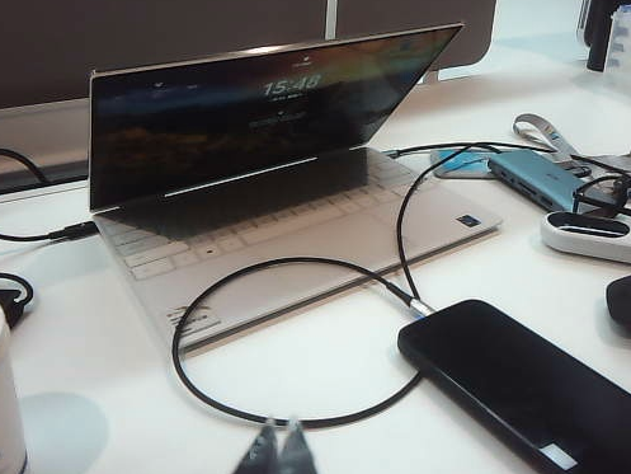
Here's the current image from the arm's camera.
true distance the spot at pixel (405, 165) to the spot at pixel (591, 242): 0.223 metres.
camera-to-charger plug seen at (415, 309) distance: 0.392 metres.
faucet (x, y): Not in this picture.
